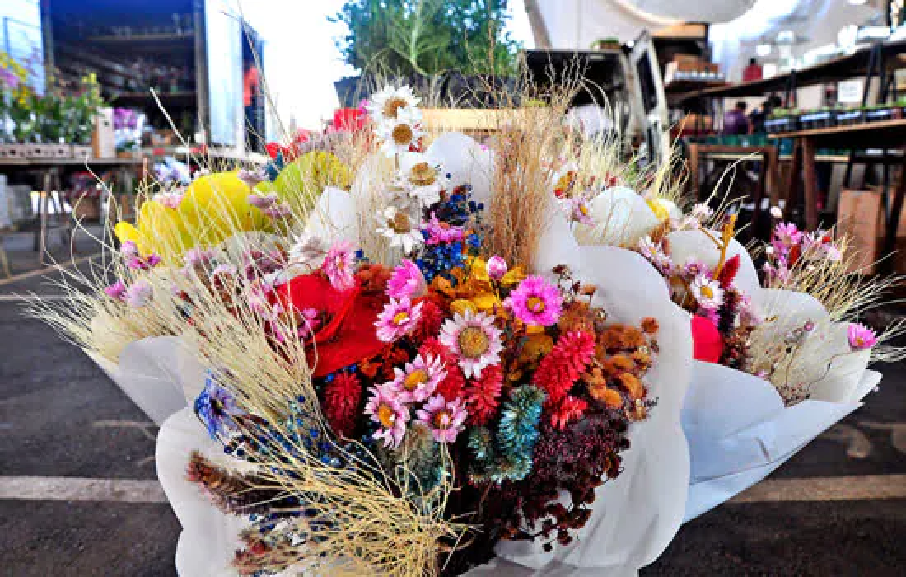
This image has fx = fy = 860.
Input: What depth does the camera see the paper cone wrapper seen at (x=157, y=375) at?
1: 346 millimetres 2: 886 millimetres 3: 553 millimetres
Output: 2
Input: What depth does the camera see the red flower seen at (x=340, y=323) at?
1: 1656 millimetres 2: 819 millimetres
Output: 2
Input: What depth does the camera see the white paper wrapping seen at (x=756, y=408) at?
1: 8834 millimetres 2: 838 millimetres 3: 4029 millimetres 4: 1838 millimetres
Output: 2
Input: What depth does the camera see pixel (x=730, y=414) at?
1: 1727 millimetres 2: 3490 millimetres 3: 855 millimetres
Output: 3
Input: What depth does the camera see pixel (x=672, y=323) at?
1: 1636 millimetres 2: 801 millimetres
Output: 2
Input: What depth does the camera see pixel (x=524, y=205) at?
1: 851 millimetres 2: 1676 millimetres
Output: 1
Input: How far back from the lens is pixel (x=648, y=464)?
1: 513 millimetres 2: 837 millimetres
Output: 2
